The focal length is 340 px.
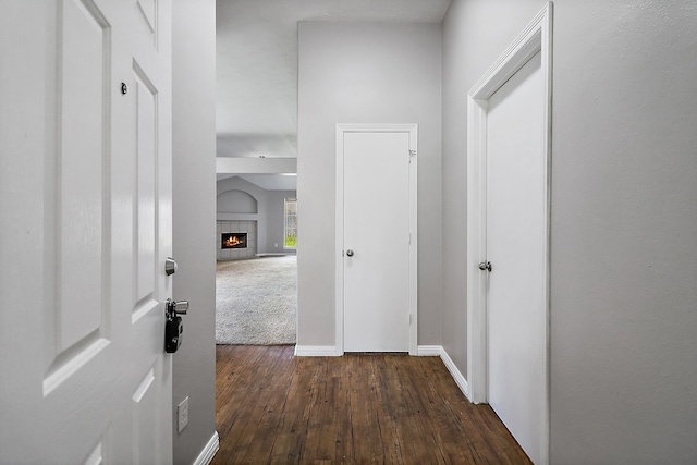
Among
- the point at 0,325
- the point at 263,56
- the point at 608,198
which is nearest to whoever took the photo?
the point at 0,325

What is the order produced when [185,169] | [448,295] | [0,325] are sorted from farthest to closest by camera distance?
[448,295] > [185,169] > [0,325]

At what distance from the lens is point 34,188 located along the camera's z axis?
411 mm

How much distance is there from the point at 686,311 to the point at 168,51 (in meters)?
1.47

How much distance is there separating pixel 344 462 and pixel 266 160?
700 cm

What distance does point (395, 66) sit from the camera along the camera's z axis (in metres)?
2.96

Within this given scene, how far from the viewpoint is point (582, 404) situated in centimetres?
117

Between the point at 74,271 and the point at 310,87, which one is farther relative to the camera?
the point at 310,87

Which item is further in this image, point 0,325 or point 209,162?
point 209,162

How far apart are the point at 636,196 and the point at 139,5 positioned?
133 cm

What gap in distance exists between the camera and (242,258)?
1144cm

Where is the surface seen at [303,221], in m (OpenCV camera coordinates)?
(-0.39, -0.09, 2.95)

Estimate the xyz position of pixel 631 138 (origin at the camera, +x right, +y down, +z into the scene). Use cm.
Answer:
(80, -26, 97)

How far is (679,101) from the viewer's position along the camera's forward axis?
2.73 feet

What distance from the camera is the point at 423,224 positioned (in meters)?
2.96

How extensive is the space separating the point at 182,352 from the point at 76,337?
0.91 meters

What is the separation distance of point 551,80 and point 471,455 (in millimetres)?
1700

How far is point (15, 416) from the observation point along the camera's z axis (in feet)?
1.21

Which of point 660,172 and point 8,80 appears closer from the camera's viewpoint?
point 8,80

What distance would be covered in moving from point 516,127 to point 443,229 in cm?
122

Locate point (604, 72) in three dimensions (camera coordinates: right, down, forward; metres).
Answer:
(0.80, -0.50, 1.07)

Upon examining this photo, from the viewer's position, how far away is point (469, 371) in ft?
7.14

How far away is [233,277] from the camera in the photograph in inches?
289
